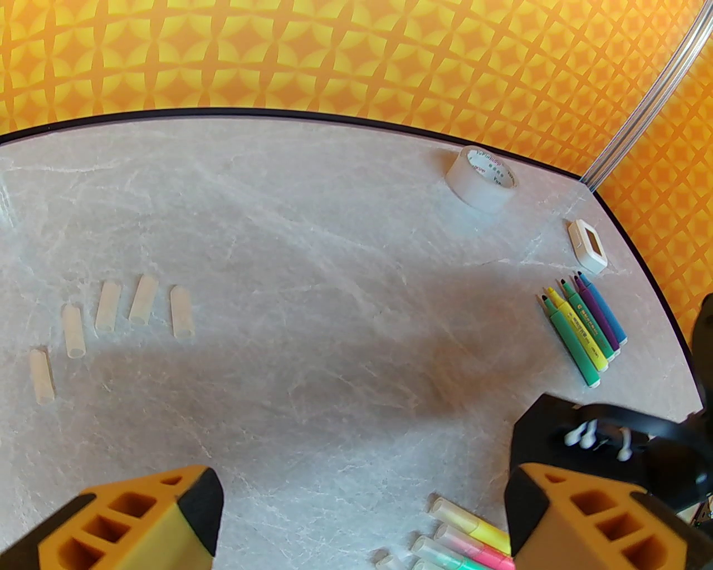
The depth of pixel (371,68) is 17 inches.
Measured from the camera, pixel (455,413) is 11 inches away.
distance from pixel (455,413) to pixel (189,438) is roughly 8 inches
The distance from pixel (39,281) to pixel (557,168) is 35 inches.
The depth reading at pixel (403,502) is 9 inches.
